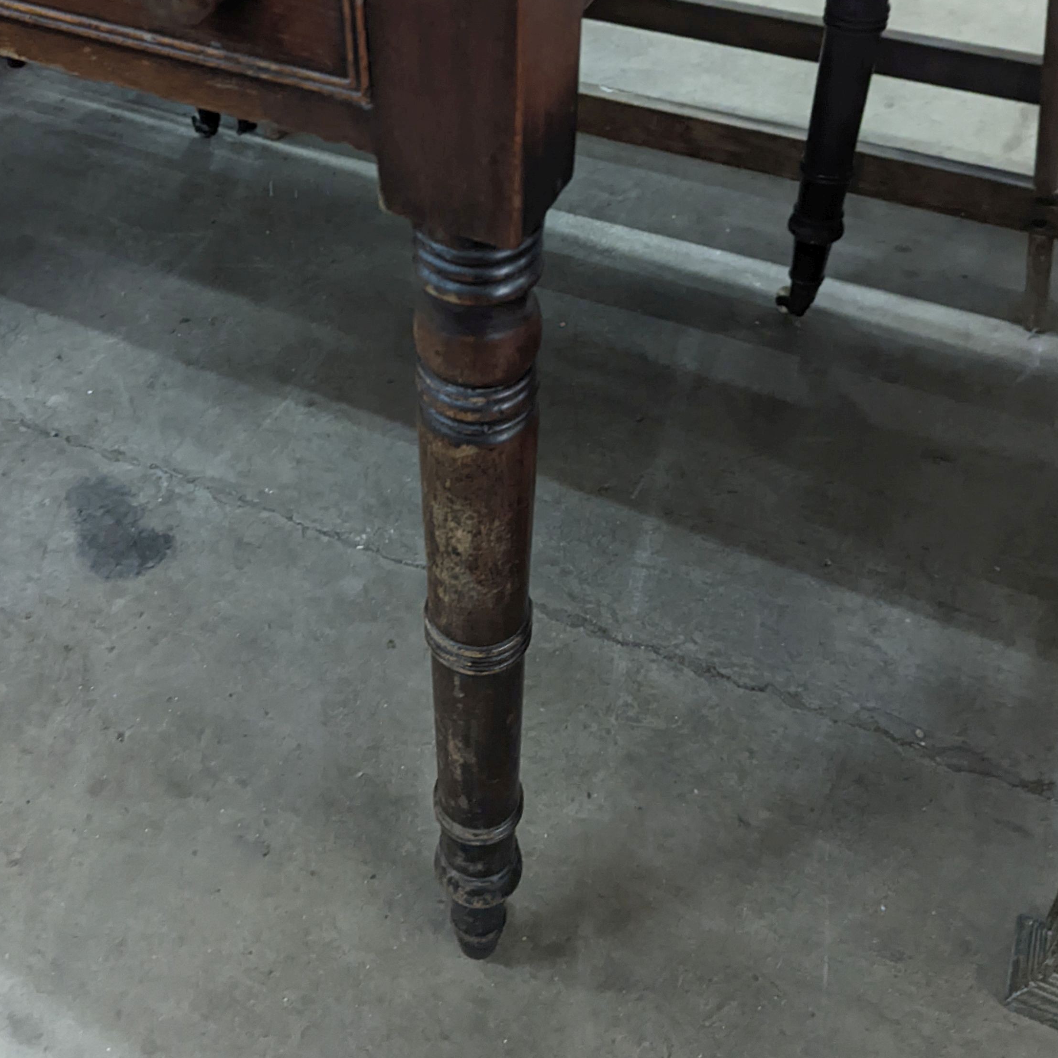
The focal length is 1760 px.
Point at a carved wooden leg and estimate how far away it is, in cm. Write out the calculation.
Pixel: (478, 553)
Opposite edges: (472, 244), (478, 953)
Span in the image = √((478 − 472)² + (953 − 244)²) = 709 px
Real span ≈ 38.5 cm
Distance = focal length × real span / span in the image = 1760 × 38.5 / 709 = 95.6 cm
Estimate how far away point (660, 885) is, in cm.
119.2
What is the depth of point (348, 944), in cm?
116.1
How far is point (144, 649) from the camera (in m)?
1.376
